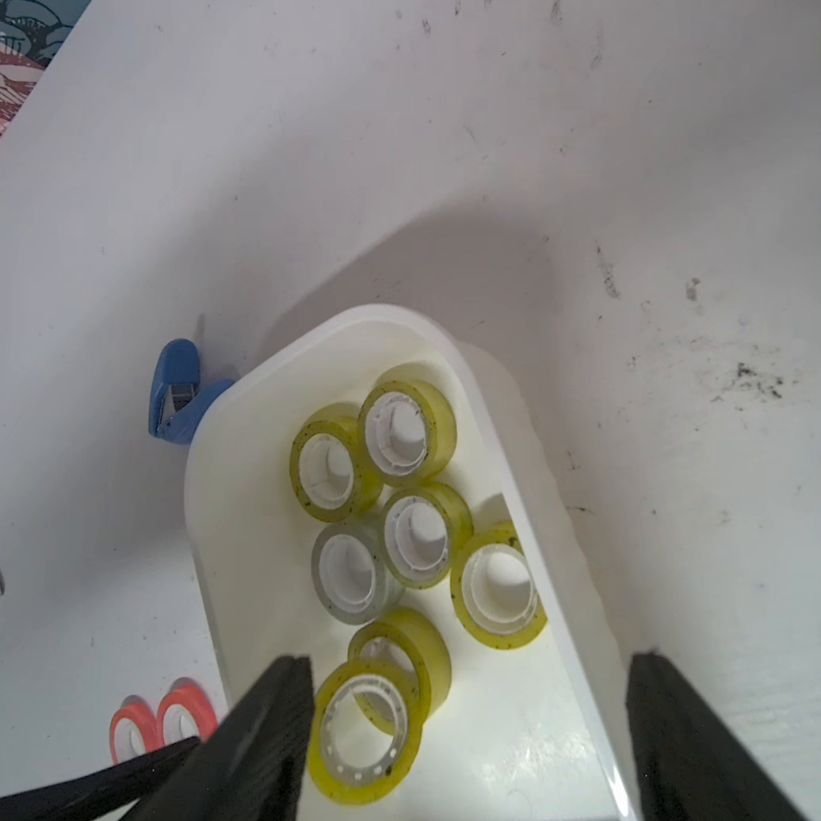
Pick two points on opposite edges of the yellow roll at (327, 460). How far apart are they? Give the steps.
Physical size ≈ 5.0 cm
Opposite edges: (310, 417), (350, 517)
Size in pixels = √((350 - 310)² + (517 - 417)²) = 108 px
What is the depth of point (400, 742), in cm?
23.2
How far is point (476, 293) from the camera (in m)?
0.247
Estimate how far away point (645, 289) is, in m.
0.211
